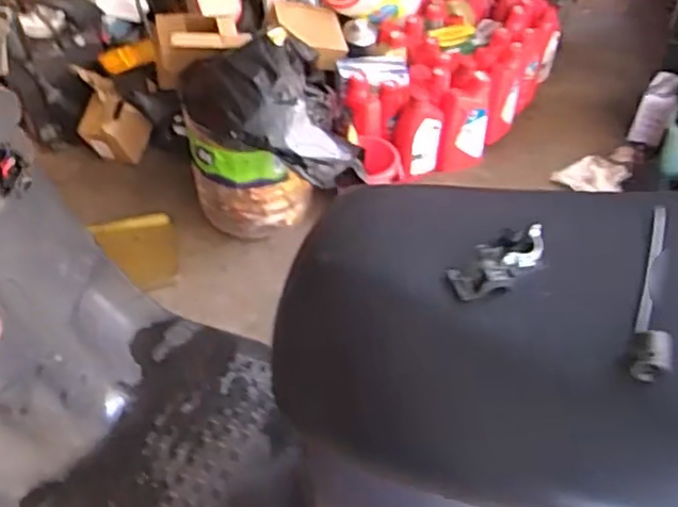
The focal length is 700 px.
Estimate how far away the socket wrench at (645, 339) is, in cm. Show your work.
Edges: (654, 208), (654, 381)
Physical size across the line of sight ≈ 10.7 cm
Size in pixels = 381 − 208 = 173 px
Depth = focal length × physical size ÷ size in pixels = 700 × 10.7 ÷ 173 = 43.3 cm
